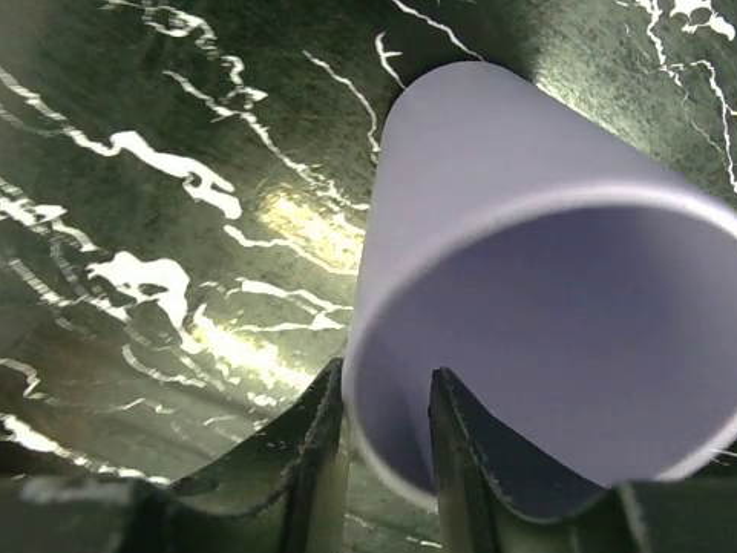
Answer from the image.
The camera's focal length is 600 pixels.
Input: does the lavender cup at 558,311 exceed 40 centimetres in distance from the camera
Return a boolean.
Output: False
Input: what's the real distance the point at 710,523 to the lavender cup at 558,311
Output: 15.1 centimetres.
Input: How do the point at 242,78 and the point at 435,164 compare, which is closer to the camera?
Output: The point at 435,164.
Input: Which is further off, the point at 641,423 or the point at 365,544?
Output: The point at 365,544.
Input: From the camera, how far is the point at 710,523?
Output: 3.1 centimetres.
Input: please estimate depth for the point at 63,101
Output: 21.9 centimetres.
